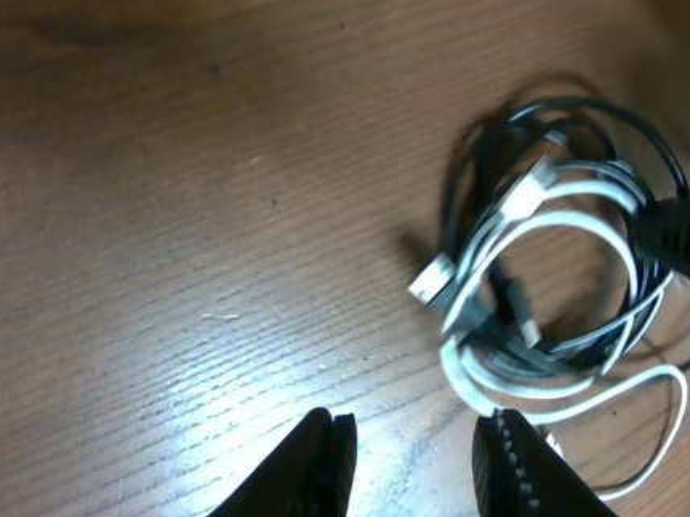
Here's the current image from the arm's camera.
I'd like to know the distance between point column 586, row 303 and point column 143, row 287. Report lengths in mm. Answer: around 202 millimetres
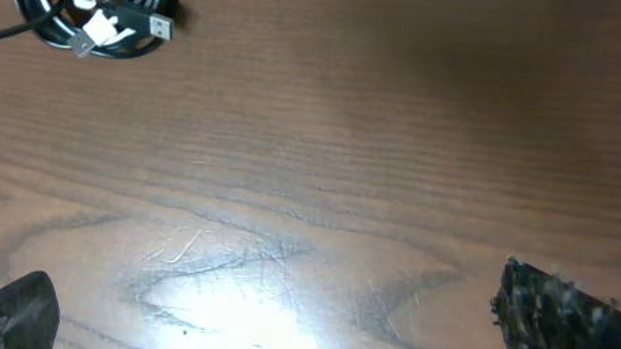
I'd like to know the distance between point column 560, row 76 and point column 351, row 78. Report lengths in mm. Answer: around 107 millimetres
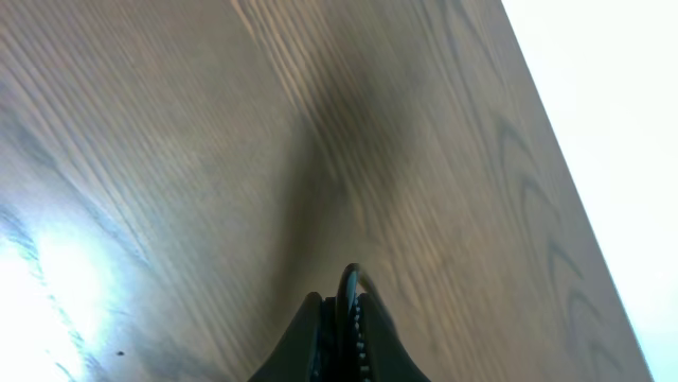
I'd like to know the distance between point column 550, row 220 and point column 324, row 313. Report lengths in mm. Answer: around 527 millimetres
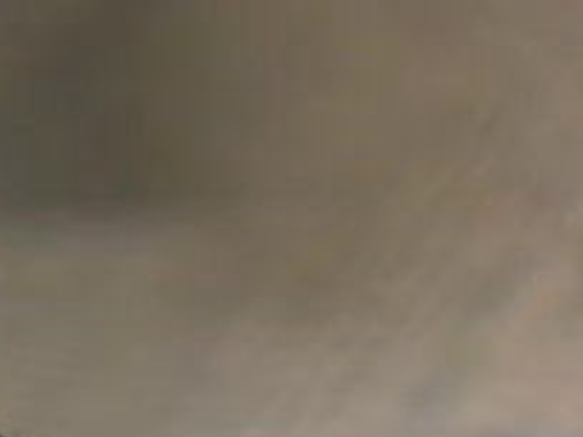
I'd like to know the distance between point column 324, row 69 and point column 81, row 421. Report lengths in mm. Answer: around 128 millimetres
